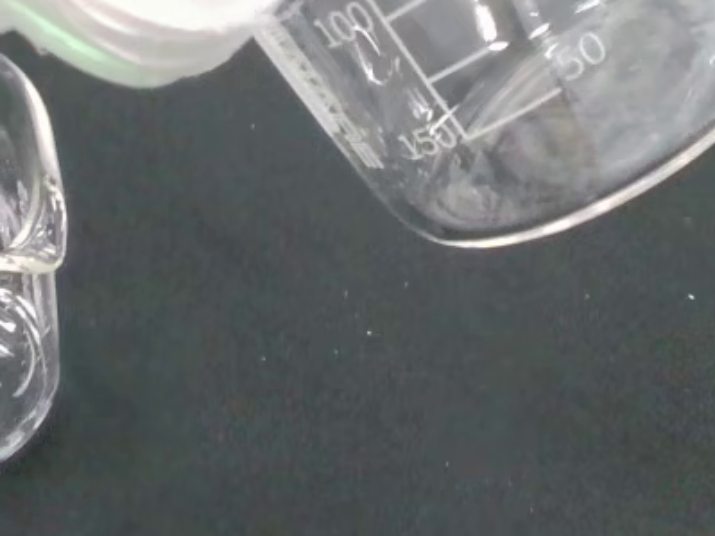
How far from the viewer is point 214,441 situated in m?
0.303

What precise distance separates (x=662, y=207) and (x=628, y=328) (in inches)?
2.30

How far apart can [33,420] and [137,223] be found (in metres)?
0.077

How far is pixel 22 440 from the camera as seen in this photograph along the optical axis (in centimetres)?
29.0

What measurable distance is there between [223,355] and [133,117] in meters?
0.097

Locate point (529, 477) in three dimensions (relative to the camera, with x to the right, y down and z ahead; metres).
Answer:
(0.050, 0.061, 0.319)

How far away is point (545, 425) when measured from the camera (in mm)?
330

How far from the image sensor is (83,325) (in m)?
0.317

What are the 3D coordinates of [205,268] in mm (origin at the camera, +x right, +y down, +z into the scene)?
(-47, 0, 338)

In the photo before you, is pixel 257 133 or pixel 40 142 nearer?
pixel 40 142

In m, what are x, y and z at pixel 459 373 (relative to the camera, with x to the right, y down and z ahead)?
(0.031, 0.032, 0.335)

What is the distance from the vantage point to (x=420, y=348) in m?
0.337

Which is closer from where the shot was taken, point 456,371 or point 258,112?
point 456,371

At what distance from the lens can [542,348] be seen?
34.7 centimetres

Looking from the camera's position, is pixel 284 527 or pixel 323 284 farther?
pixel 323 284

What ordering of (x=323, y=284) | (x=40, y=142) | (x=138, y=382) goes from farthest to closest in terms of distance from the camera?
(x=323, y=284), (x=138, y=382), (x=40, y=142)

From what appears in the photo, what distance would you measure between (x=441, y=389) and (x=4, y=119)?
0.495ft

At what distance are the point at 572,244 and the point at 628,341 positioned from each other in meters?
0.040

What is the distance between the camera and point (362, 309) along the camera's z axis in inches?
13.44

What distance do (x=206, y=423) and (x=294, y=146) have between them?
113 millimetres

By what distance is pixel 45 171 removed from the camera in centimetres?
22.9

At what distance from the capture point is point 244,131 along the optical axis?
0.375 metres

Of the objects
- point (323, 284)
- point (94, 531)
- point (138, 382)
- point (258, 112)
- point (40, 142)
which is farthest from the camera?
point (258, 112)
